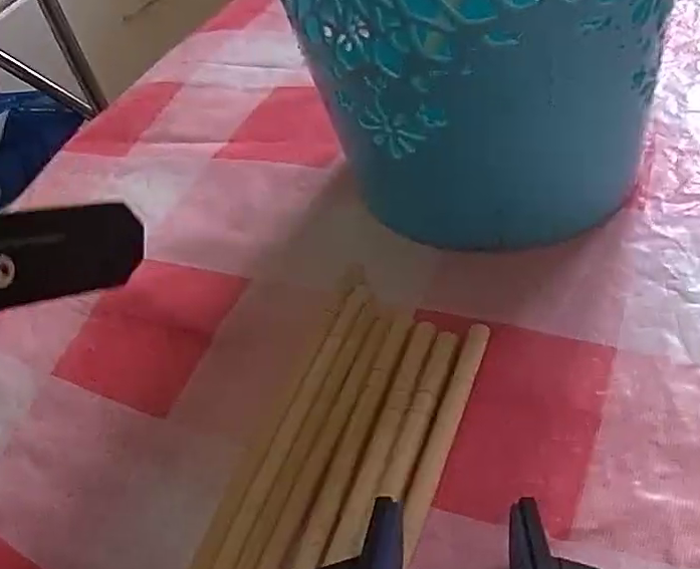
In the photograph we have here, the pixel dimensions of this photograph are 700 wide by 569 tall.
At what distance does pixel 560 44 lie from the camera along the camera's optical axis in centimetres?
12.7

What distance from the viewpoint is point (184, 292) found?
0.667 ft

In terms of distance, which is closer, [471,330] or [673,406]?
[673,406]

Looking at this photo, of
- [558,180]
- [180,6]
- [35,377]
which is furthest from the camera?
[180,6]

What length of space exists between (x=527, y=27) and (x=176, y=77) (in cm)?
24.8

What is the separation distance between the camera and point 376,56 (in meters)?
0.14

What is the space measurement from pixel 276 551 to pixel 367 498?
2.4cm

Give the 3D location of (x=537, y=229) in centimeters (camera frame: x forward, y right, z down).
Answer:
(17.3, 5.4, -1.7)

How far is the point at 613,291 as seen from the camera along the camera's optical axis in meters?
0.16

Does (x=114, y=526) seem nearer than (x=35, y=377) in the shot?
Yes

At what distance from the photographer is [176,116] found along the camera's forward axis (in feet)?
0.96

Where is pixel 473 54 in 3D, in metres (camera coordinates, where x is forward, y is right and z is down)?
(0.130, 0.026, -0.052)

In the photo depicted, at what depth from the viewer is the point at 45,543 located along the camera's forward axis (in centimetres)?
15.0

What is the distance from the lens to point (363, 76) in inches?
5.87

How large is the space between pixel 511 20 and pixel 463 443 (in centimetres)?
9.8

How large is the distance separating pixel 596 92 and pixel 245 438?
12.6cm

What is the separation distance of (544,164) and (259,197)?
4.39 inches

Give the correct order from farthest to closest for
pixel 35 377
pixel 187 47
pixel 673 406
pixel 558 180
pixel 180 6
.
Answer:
pixel 180 6 > pixel 187 47 > pixel 35 377 > pixel 558 180 > pixel 673 406

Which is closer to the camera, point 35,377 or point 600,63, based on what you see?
point 600,63

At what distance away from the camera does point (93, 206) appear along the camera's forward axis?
0.401 feet

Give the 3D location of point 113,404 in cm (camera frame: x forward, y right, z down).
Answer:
(17.9, -7.4, 3.4)

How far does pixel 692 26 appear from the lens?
0.822 ft
